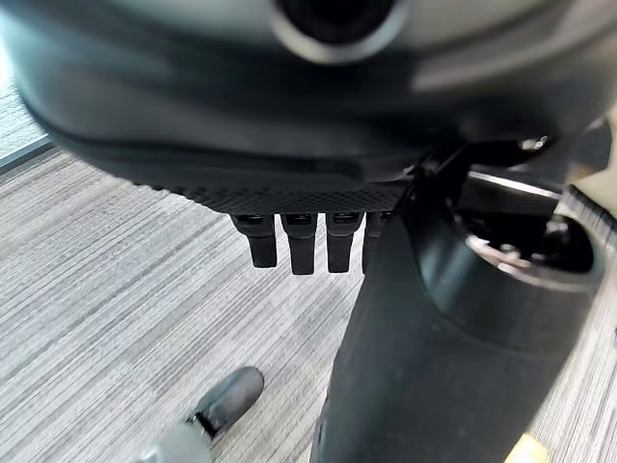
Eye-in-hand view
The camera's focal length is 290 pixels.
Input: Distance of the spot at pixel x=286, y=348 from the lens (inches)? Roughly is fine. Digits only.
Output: 23
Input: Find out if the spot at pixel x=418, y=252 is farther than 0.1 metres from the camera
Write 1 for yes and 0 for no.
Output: 0
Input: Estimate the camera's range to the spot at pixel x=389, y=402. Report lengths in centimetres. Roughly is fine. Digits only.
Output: 7
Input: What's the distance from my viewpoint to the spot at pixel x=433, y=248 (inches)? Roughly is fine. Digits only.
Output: 2
